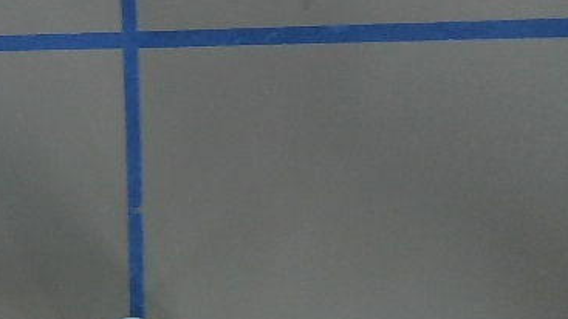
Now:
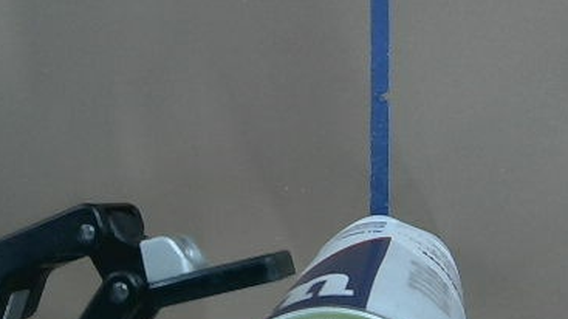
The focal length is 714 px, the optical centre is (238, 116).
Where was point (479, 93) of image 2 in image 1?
[213, 209]
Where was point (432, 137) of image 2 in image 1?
[176, 245]
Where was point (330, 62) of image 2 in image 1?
[92, 176]
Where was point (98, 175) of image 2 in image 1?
out of view
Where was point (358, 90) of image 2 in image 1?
[115, 202]
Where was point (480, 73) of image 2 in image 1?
[214, 192]
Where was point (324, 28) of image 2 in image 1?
[86, 146]
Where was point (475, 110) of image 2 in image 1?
[211, 224]
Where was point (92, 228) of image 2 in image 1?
moved
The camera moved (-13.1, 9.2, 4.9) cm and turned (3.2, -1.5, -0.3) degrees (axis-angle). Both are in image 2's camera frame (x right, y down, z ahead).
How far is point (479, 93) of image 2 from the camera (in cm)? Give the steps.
Match in image 1: (213, 209)
Lens distortion: small
Without the rotation = (213, 209) rotated by (-3.2, 1.5, 0.3) degrees = (231, 250)
Shift in x = 231 - 479 = -248 px
Pixels from centre = 231 - 238 = -7 px
Depth = (focal length · move right - pixels from centre · move ahead) / shift = (714 · (-13.1) - (-7) · 4.9) / (-248) = (-9353.4 - (-34.3)) / (-248) = -9319.1 / (-248) = 37.6 cm
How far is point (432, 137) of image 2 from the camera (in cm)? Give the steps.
Match in image 1: (176, 245)
Lens distortion: small
Without the rotation = (176, 245) rotated by (-3.2, 1.5, 0.3) degrees = (193, 286)
Shift in x = 193 - 432 = -239 px
Pixels from centre = 193 - 238 = -45 px
Depth = (focal length · move right - pixels from centre · move ahead) / shift = (714 · (-13.1) - (-45) · 4.9) / (-239) = (-9353.4 - (-220.5)) / (-239) = -9132.9 / (-239) = 38.2 cm
